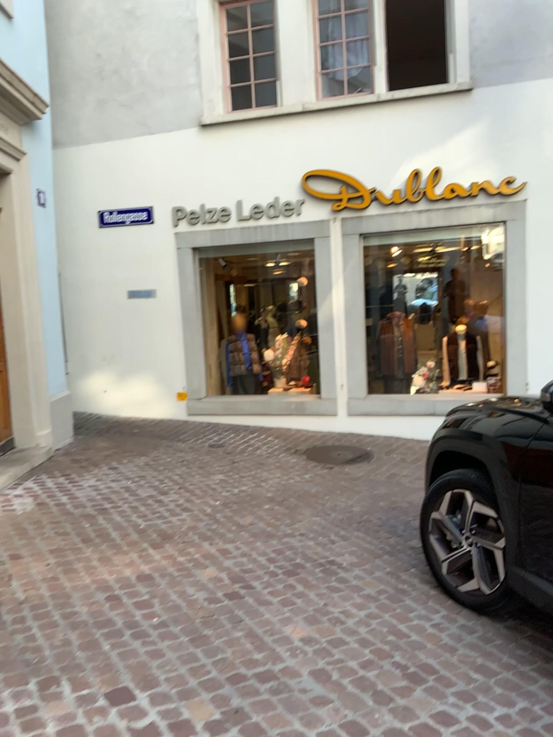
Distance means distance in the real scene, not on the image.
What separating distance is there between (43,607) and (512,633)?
219 centimetres

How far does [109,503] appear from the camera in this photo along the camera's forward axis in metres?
4.41

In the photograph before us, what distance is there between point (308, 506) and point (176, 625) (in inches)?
78.9

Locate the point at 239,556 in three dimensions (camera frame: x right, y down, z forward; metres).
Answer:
(-0.23, 1.11, 3.61)

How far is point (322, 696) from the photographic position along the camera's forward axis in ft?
7.56

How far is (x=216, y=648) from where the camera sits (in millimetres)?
2582

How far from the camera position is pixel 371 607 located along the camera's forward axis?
306 centimetres

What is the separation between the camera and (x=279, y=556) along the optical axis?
12.0ft

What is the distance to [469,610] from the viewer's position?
308 cm

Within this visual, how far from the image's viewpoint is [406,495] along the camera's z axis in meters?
4.99

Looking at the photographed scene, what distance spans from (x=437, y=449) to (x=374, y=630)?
979 millimetres

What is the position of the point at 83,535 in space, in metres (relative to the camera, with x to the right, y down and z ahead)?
(-1.19, 1.03, 3.77)

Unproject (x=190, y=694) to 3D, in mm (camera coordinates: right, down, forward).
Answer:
(-322, 1206, 2270)

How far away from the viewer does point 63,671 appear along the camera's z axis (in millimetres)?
2363

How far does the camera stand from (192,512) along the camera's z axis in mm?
4328
